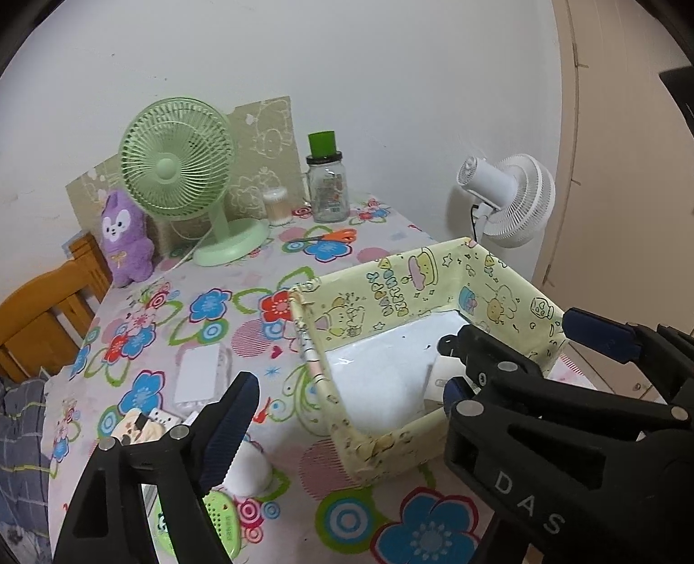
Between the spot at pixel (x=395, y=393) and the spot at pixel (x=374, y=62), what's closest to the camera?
The spot at pixel (x=395, y=393).
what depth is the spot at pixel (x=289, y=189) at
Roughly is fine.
25 in.
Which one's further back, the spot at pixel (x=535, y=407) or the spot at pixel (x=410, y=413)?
The spot at pixel (x=410, y=413).
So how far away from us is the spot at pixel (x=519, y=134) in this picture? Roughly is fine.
30 in.
